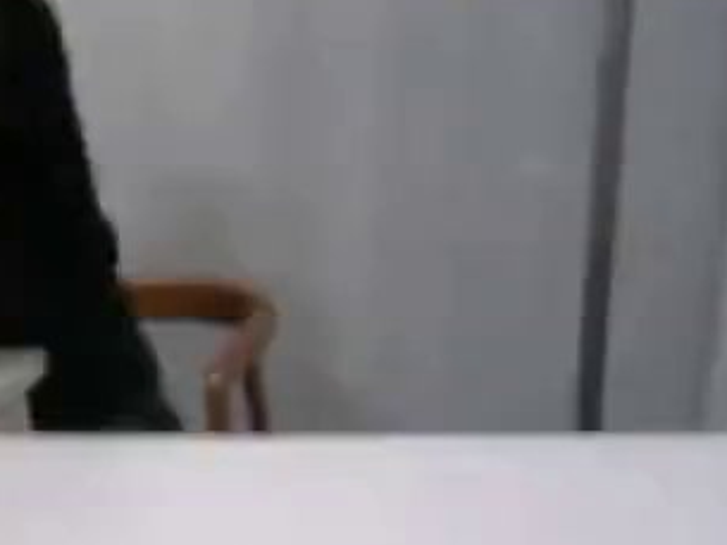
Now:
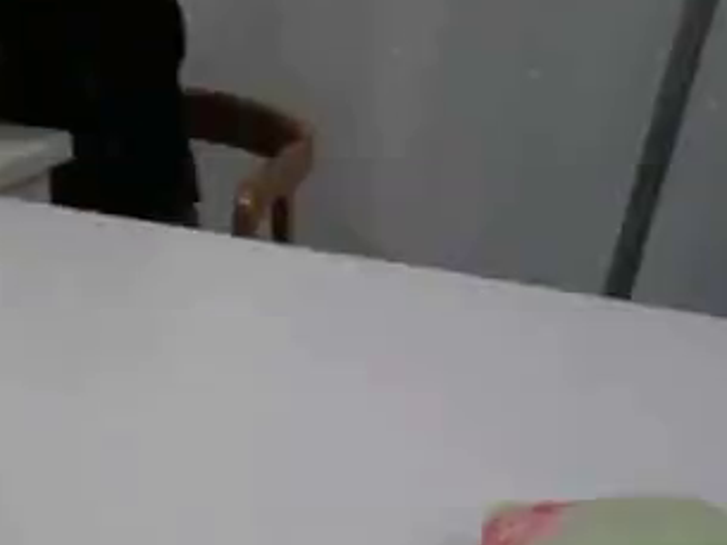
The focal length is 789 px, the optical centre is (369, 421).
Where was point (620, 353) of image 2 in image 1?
[594, 490]
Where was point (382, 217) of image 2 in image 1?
[352, 360]
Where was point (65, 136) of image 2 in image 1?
[40, 354]
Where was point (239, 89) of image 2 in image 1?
[197, 266]
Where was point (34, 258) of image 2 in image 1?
[19, 497]
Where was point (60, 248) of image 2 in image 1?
[43, 481]
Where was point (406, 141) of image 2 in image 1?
[362, 287]
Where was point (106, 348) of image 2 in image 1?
out of view
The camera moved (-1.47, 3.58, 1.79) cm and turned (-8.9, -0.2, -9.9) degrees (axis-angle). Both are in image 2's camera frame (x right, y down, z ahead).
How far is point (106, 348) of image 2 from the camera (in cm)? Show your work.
Match in image 1: out of view, so can't triangulate
Estimated depth: about 41.8 cm
